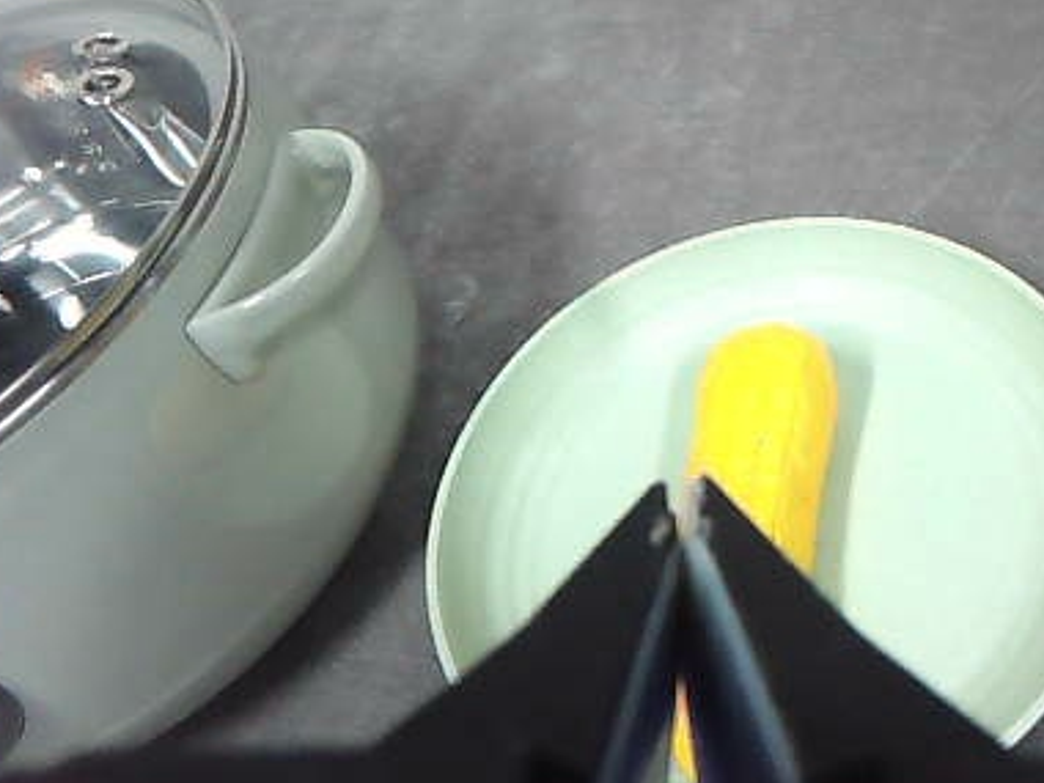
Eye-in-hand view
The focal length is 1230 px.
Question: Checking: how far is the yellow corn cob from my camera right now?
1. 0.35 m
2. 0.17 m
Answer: 1. 0.35 m

